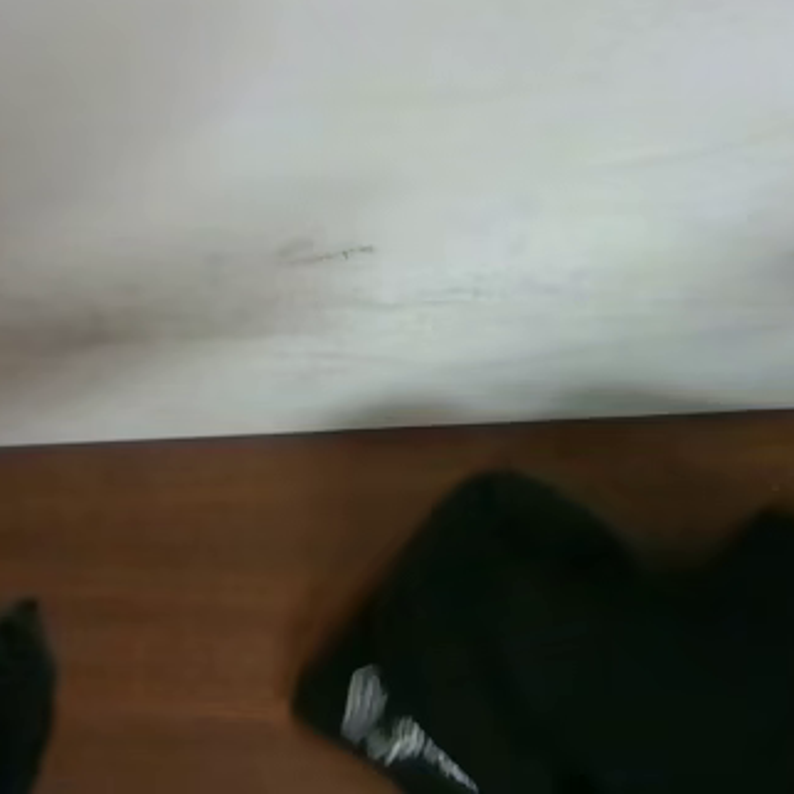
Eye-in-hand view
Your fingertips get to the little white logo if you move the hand 0.018 m to the left, 0.257 m down and 0.186 m forward.
